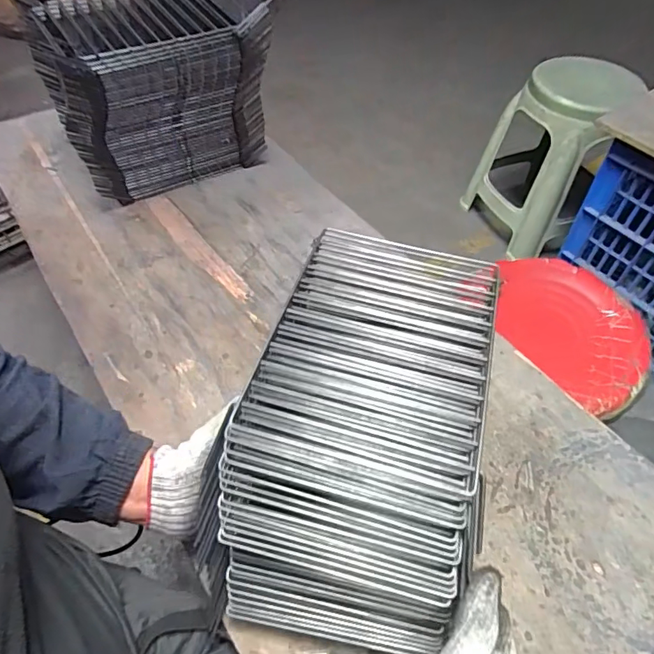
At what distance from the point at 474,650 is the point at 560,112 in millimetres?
1257

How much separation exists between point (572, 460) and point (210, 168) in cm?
71.9

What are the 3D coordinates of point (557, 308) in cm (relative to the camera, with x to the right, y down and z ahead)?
(41.3, -3.4, 85.6)

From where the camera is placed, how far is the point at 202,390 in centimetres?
59.9

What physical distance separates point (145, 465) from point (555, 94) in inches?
51.56

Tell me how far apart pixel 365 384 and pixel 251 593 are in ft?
0.66

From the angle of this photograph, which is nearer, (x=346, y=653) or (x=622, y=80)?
(x=346, y=653)

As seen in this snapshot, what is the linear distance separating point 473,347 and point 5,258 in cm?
141.9

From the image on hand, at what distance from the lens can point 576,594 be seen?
1.522ft

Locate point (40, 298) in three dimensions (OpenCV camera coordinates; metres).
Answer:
(-0.825, -0.084, 1.398)

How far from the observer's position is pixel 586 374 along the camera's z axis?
2.563ft

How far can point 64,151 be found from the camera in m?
0.87

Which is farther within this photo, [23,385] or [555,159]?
[555,159]

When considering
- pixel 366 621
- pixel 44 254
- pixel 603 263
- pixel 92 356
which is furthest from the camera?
pixel 603 263

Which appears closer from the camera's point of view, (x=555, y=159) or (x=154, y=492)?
(x=154, y=492)

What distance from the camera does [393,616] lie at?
1.295 ft

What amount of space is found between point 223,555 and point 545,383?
43.4cm

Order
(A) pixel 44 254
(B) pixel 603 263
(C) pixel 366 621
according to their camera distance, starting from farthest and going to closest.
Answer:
(B) pixel 603 263 → (A) pixel 44 254 → (C) pixel 366 621

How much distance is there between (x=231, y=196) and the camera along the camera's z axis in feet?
2.73

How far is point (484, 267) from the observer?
0.48 metres

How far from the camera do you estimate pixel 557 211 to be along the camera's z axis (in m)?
1.34

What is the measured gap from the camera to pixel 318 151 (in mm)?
1699

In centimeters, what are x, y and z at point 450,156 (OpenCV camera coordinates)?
(45.4, -62.8, 175.7)
